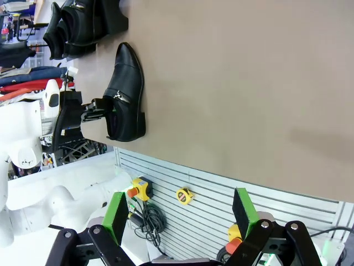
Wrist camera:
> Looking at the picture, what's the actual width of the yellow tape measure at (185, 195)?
~6.1 centimetres
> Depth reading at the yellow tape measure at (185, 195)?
~67.9 centimetres
